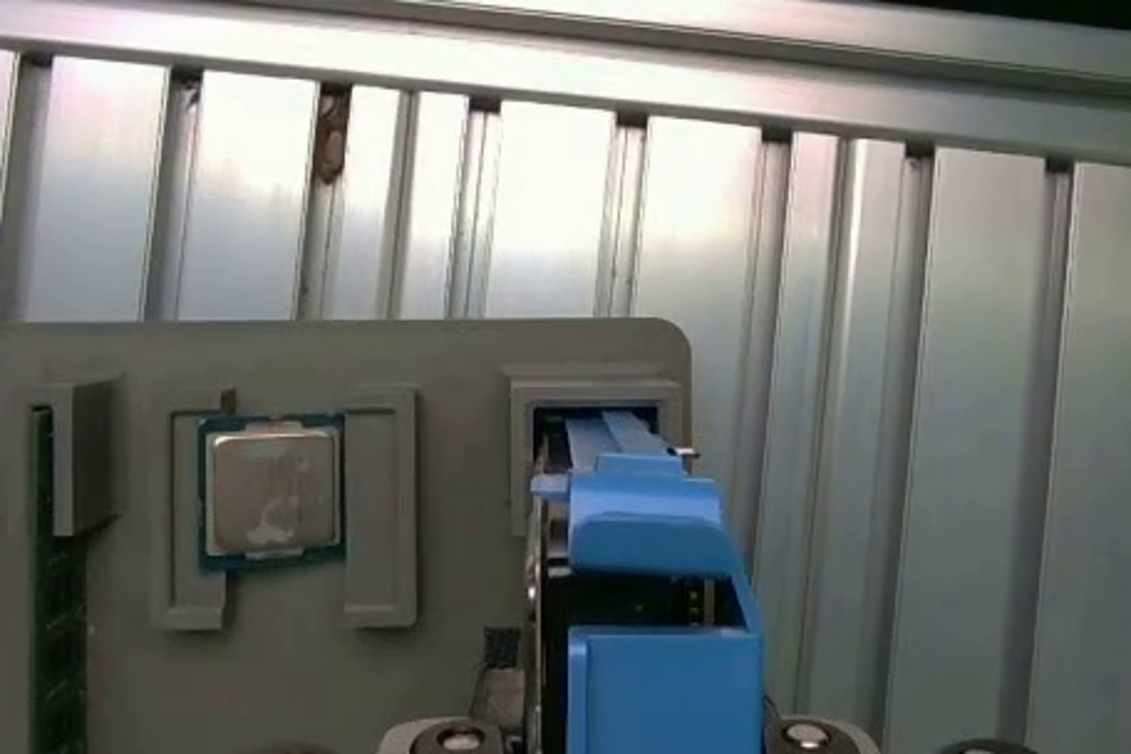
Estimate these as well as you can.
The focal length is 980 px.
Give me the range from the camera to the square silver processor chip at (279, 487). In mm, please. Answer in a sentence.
Along the camera's viewing axis, the square silver processor chip at (279, 487) is 243 mm out.
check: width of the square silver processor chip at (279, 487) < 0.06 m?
Yes.
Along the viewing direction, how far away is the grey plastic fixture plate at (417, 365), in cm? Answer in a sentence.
Seen from the camera, the grey plastic fixture plate at (417, 365) lies at a depth of 25.2 cm.
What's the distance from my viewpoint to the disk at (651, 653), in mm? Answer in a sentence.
From the lens, the disk at (651, 653) is about 105 mm away.
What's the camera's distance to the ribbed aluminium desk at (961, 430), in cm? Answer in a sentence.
Seen from the camera, the ribbed aluminium desk at (961, 430) lies at a depth of 26.8 cm.
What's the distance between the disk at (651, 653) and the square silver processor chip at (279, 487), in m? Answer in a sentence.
The distance from the disk at (651, 653) to the square silver processor chip at (279, 487) is 0.159 m.
